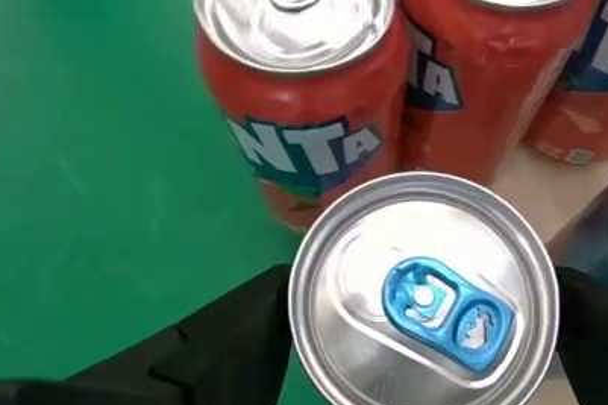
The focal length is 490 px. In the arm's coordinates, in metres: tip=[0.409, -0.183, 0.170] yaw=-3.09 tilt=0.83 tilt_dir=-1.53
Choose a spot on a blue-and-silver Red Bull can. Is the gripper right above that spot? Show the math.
Blue-and-silver Red Bull can: at (425, 285)
Spot straight below the gripper: (425, 285)
Gap right in the picture ≈ -0.002 m
Gap up in the picture ≈ -0.004 m
Picture right, in the arm's axes = (cos(yaw), sin(yaw)) = (cos(-3.09), sin(-3.09)) = (-0.999, -0.052)
Picture up, in the arm's axes = (-sin(yaw), cos(yaw)) = (0.052, -0.999)
Move = gap right · picture right + gap up · picture up = -0.002 · (-0.999, -0.052) + (-0.004) · (0.052, -0.999) = (0.002, 0.004) m
Target = tip + move = (0.409, -0.183) + (0.002, 0.004) = (0.411, -0.179) m
Distance to move = √(0.002² + 0.004²) = 0.004 m
Lined up (within 0.02 m)? 0.004 < 0.02, so yes
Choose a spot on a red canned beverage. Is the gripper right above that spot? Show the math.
Red canned beverage: at (304, 38)
Spot straight below the gripper: (425, 285)
Gap right in the picture ≈ -0.032 m
Gap up in the picture ≈ 0.071 m
Picture right, in the arm's axes = (cos(yaw), sin(yaw)) = (cos(-3.09), sin(-3.09)) = (-0.999, -0.052)
Picture up, in the arm's axes = (-sin(yaw), cos(yaw)) = (0.052, -0.999)
Move = gap right · picture right + gap up · picture up = -0.032 · (-0.999, -0.052) + 0.071 · (0.052, -0.999) = (0.036, -0.069) m
Target = tip + move = (0.409, -0.183) + (0.036, -0.069) = (0.445, -0.252) m
Distance to move = √(0.036² + (-0.069)²) = 0.078 m
Lined up (within 0.02 m)? 0.078 ≥ 0.02, so no
